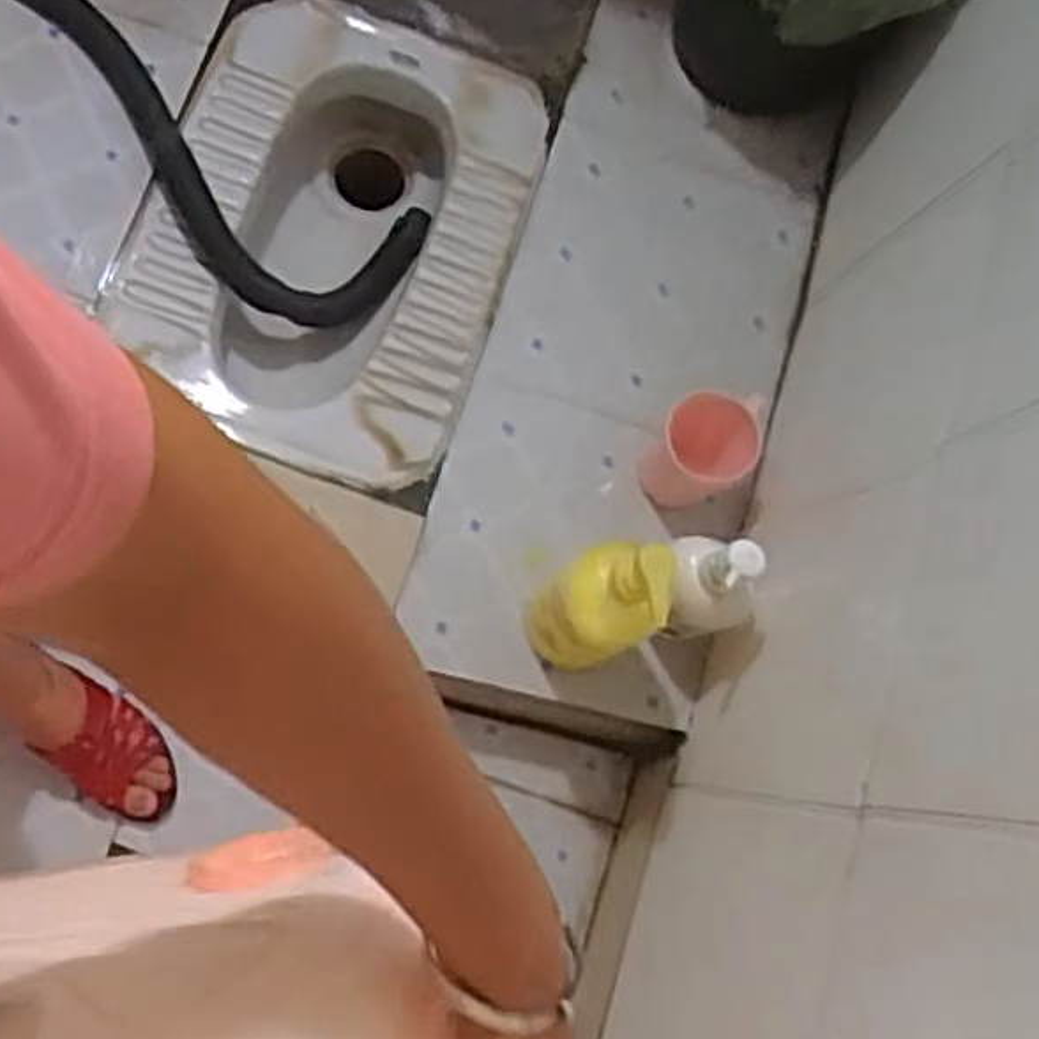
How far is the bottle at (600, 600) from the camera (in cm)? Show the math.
Opposite edges: (527, 638), (676, 563)
True span ≈ 13.8 cm
Apparent span = √((676 - 527)² + (638 - 563)²) = 167 px
Focal length ≈ 1130 px
Distance = focal length × true span / apparent span = 1130 × 13.8 / 167 = 93.4 cm
